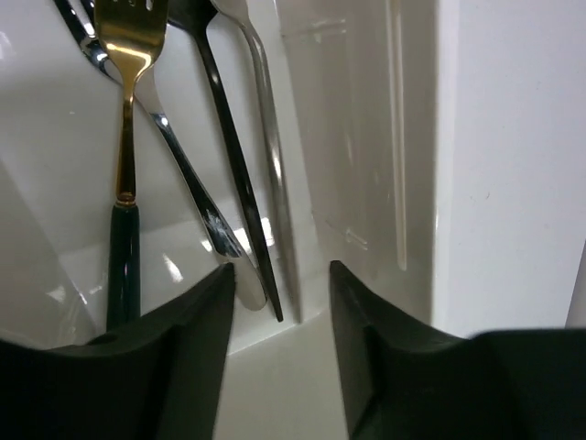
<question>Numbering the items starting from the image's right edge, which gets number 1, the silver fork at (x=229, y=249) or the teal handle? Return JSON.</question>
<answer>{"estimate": "the silver fork"}</answer>
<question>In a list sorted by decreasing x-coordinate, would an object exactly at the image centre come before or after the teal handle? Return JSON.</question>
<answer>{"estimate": "before"}</answer>
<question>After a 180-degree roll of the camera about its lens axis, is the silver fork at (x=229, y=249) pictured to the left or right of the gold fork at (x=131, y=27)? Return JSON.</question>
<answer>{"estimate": "left"}</answer>
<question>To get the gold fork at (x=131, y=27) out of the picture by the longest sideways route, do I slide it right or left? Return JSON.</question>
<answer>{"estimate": "right"}</answer>
